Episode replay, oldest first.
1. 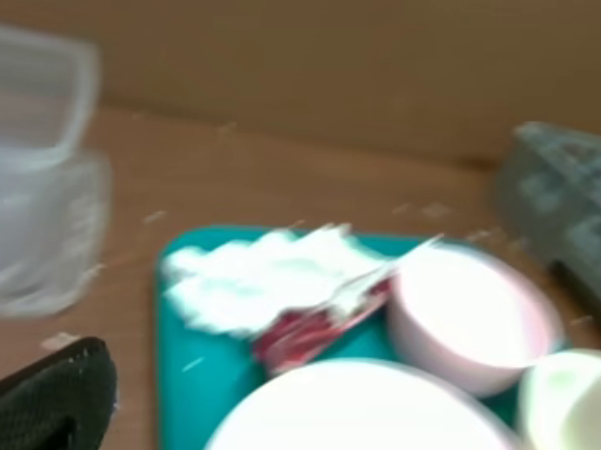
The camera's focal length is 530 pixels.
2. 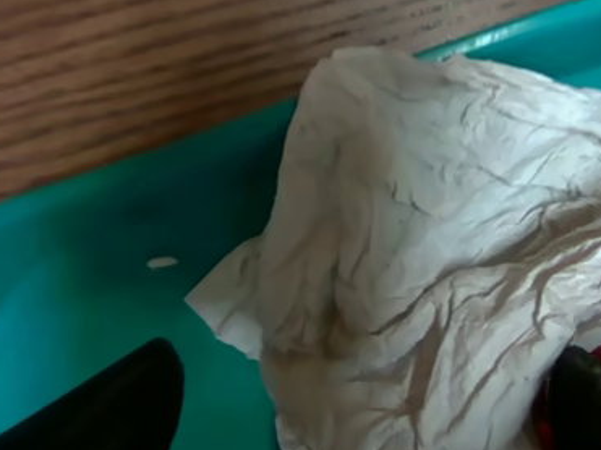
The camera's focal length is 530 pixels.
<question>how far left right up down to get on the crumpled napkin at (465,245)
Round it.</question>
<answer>Right: 1in; up: 1in.</answer>
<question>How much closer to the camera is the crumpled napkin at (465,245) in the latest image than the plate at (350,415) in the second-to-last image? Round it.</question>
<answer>8in.</answer>
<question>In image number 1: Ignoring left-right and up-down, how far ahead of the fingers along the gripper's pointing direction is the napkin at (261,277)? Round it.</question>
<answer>8in.</answer>
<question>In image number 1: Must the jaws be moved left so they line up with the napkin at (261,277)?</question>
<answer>Yes.</answer>
